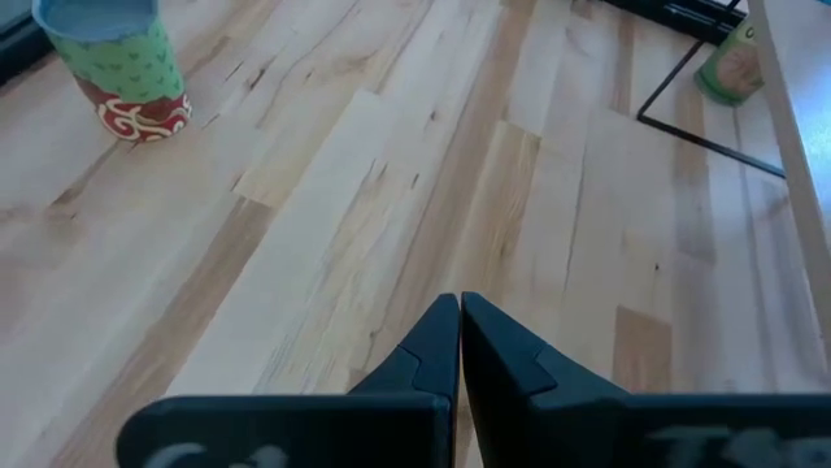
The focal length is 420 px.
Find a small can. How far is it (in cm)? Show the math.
Position in the image: (729, 76)
Edges: (718, 49), (758, 89)
Apparent span = sqrt((758 - 718)^2 + (89 - 49)^2) = 57 px
Real span ≈ 6.3 cm
Depth = focal length * real span / apparent span = 420 * 6.3 / 57 = 46.4 cm
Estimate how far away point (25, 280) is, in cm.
25.1
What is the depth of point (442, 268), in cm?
31.2
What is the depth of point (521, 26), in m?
0.490
